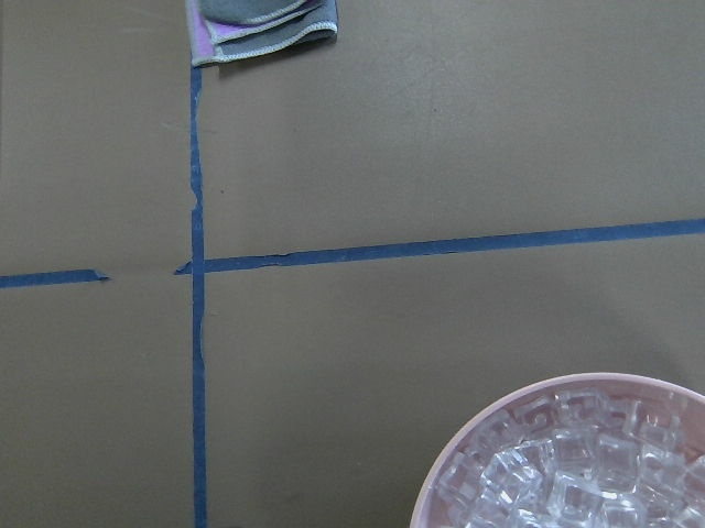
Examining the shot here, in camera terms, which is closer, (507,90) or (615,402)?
(615,402)

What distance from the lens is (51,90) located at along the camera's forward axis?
0.432m

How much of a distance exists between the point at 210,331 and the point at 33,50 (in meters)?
0.297

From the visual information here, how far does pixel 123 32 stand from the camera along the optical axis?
430mm

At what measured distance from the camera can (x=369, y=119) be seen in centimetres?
39.2

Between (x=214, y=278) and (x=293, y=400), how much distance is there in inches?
4.36

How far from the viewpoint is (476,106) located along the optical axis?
38.2 cm

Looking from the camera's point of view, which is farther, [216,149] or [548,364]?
[216,149]

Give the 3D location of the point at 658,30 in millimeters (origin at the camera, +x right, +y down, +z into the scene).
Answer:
(223, -170, 371)

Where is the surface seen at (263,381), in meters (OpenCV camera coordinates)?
(-0.067, 0.088, 0.377)

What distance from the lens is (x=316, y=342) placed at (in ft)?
1.232

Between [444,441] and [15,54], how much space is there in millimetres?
480

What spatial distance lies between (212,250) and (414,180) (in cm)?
16.4

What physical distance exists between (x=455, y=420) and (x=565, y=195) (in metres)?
0.179

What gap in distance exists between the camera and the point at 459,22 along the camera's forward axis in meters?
0.392

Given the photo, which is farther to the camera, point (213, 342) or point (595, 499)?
point (213, 342)

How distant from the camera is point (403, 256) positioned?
375 mm

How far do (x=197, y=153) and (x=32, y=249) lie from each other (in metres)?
0.158

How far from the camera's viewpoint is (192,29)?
419 millimetres

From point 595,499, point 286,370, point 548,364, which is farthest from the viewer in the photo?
point 286,370

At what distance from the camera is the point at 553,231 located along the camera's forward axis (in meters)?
0.364

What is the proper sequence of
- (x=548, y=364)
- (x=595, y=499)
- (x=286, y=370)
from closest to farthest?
1. (x=595, y=499)
2. (x=548, y=364)
3. (x=286, y=370)

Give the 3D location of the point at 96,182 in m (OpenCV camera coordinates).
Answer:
(-0.210, -0.066, 0.415)
